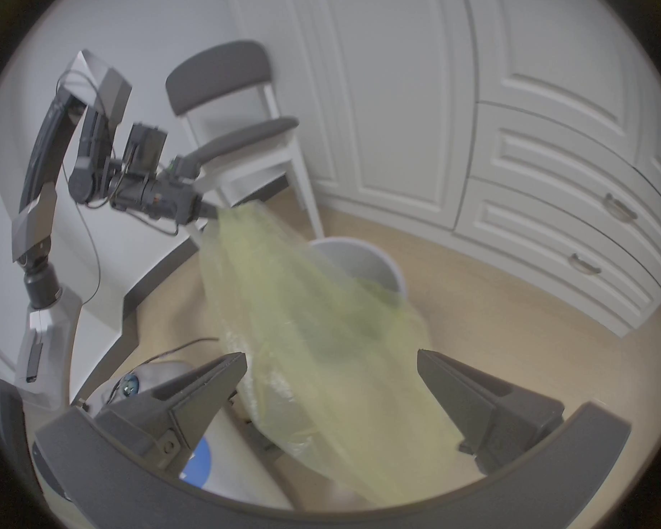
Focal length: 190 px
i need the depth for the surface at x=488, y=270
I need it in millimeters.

479 mm

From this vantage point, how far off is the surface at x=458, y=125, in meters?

0.31 m

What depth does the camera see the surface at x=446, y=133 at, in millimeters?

340 mm

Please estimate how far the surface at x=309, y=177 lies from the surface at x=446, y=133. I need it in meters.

0.59 m

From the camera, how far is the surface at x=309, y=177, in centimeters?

79 cm

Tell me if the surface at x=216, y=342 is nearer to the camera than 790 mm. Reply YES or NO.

YES

